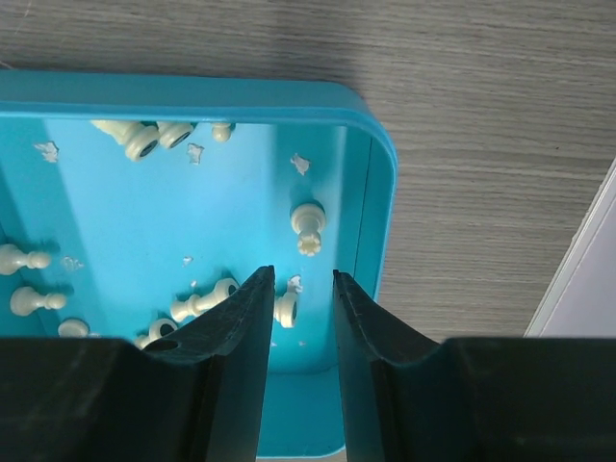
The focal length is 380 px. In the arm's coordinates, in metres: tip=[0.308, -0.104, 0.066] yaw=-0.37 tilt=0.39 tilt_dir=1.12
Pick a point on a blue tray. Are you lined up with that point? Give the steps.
Blue tray: at (116, 217)
Where the gripper would land: (301, 246)
Offset right in the picture ≈ -0.093 m
Offset up in the picture ≈ 0.002 m
Picture right, in the arm's axes = (cos(yaw), sin(yaw)) = (cos(-0.37), sin(-0.37)) = (0.932, -0.362)
Picture up, in the arm's axes = (-sin(yaw), cos(yaw)) = (0.362, 0.932)
Move = offset right × picture right + offset up × picture up = -0.093 × (0.932, -0.362) + 0.002 × (0.362, 0.932) = (-0.086, 0.036) m
Target = tip + move = (0.308, -0.104) + (-0.086, 0.036) = (0.222, -0.068) m
Length of the move = √((-0.086)² + 0.036²) = 0.093 m
Lined up (within 0.02 m)? 0.093 ≥ 0.02, so no
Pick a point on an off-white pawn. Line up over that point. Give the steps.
Off-white pawn: at (26, 300)
Where the gripper would land: (301, 246)
Offset right in the picture ≈ -0.147 m
Offset up in the picture ≈ -0.041 m
Picture right, in the arm's axes = (cos(yaw), sin(yaw)) = (cos(-0.37), sin(-0.37)) = (0.932, -0.362)
Picture up, in the arm's axes = (-sin(yaw), cos(yaw)) = (0.362, 0.932)
Move = offset right × picture right + offset up × picture up = -0.147 × (0.932, -0.362) + (-0.041) × (0.362, 0.932) = (-0.152, 0.015) m
Target = tip + move = (0.308, -0.104) + (-0.152, 0.015) = (0.156, -0.089) m
Length of the move = √((-0.152)² + 0.015²) = 0.153 m
Lined up to begin with (within 0.02 m)? 0.153 ≥ 0.02, so no
